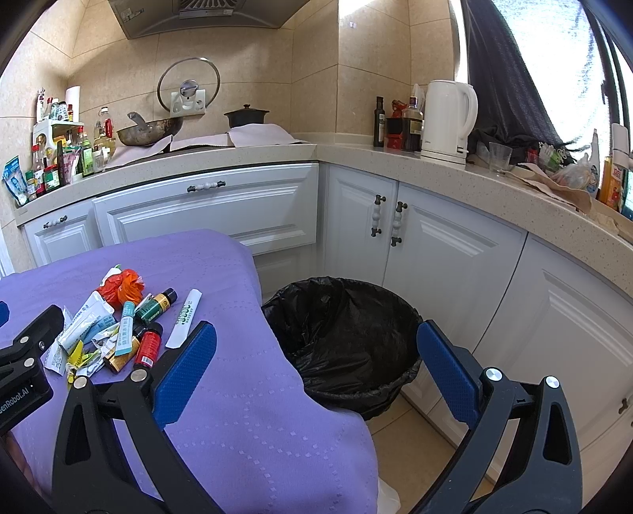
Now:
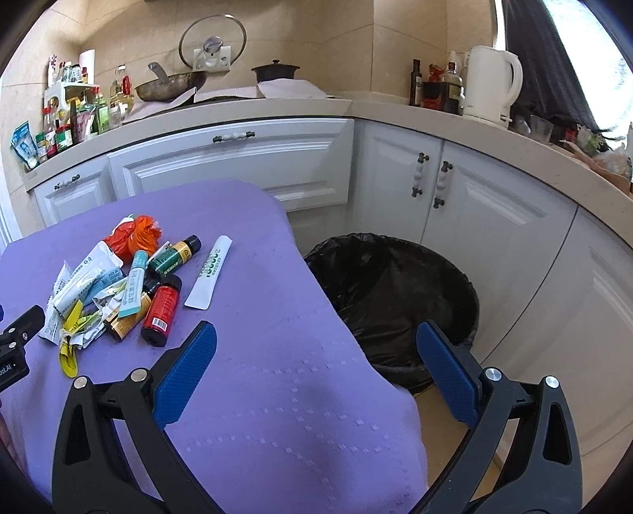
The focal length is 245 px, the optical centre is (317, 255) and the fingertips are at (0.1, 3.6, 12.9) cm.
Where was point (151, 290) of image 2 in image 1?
[138, 334]
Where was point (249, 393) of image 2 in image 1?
[215, 411]
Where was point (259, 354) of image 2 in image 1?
[222, 383]
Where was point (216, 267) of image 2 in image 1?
[189, 316]
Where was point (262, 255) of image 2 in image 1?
[226, 305]
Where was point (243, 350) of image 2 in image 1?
[210, 380]
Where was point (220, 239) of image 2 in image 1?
[192, 292]
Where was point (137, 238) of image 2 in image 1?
[125, 290]
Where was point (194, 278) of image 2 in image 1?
[172, 325]
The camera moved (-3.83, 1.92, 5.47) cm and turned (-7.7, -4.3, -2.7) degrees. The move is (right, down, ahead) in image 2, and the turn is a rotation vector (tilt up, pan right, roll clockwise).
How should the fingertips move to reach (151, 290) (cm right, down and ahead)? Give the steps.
In image 1: (138, 334)
Lens distortion: too large to triangulate
Estimated depth ≈ 18.5 cm
Right of the camera ≈ -15.3 cm
Down from the camera ≈ 3.2 cm
From the fingertips = (right, down, depth) - fingertips = (-15.3, 3.2, 18.5) - (0.1, 3.6, 12.9) = (-15.4, -0.4, 5.6) cm
Between the fingers? no
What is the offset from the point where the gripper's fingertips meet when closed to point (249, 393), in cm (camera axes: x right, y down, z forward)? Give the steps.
In image 1: (215, 411)
Lens distortion: too large to triangulate
Estimated depth ≈ 13.6 cm
Right of the camera ≈ -4.4 cm
Down from the camera ≈ 9.0 cm
From the fingertips = (right, down, depth) - fingertips = (-4.4, 9.0, 13.6) - (0.1, 3.6, 12.9) = (-4.5, 5.4, 0.7) cm
Between the fingers? no
